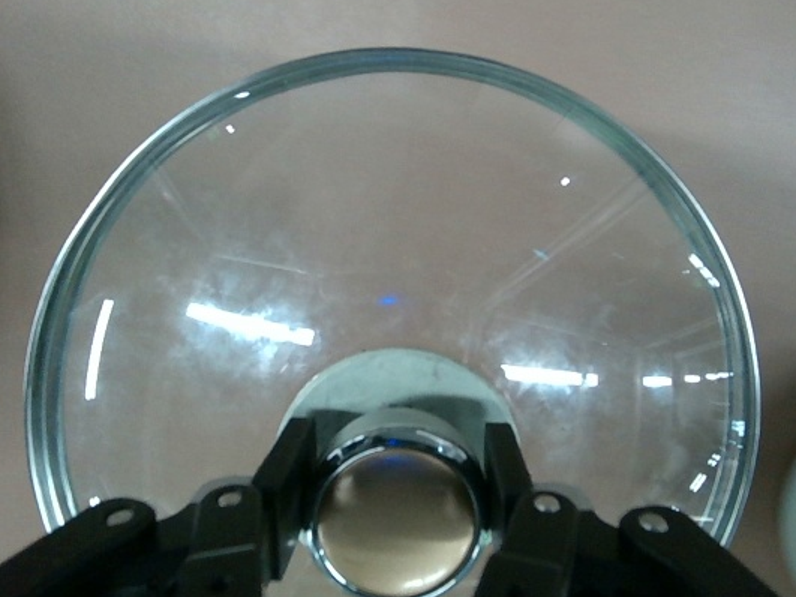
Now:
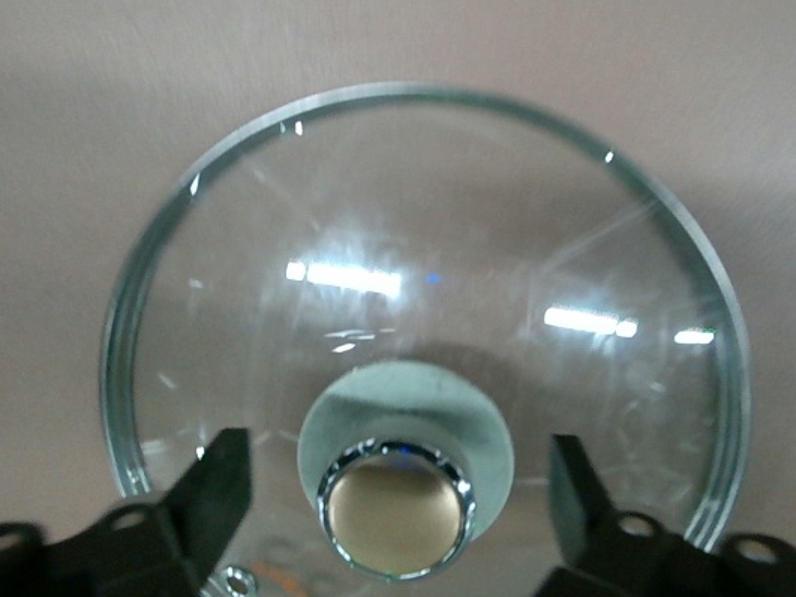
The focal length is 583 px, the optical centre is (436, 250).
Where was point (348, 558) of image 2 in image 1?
moved
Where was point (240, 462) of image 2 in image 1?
on the gripper
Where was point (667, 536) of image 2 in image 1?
on the gripper
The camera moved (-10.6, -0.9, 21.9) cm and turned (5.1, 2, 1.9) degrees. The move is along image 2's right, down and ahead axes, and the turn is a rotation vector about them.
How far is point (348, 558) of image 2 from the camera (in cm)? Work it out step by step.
Match in image 1: it moved, so can't triangulate
Depth ≈ 16.0 cm
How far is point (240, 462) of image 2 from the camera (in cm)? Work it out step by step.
Match in image 1: it moves with the camera, so can't triangulate
Depth ≈ 14.7 cm
